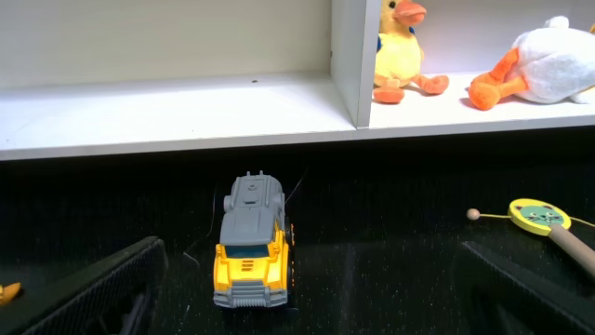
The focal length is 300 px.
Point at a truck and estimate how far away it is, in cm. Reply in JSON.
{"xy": [253, 269], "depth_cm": 22.4}
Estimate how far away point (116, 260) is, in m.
0.08
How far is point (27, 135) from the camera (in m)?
0.31
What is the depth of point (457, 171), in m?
0.40
